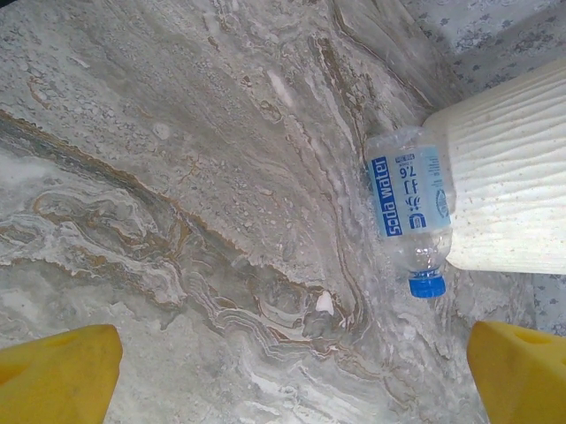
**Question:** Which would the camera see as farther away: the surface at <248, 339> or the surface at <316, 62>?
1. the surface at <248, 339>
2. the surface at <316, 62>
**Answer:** 2

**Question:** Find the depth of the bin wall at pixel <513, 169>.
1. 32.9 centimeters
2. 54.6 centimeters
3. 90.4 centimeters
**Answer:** 1

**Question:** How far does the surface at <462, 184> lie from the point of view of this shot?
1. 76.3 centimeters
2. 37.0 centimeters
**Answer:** 2

